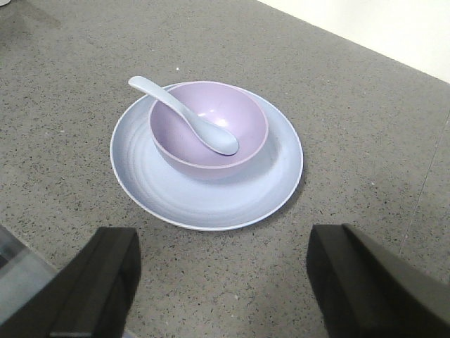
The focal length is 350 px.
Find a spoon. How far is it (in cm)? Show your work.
Pixel: (214, 136)
Edges: (129, 79), (236, 151)
Apparent span = √((236 - 129)² + (151 - 79)²) = 129 px
True span ≈ 14.9 cm
Depth = focal length × true span / apparent span = 350 × 14.9 / 129 = 40.4 cm
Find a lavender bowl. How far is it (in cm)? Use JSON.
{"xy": [219, 102], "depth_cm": 44.5}
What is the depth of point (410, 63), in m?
0.604
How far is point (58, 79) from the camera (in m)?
0.498
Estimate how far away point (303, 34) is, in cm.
65.9
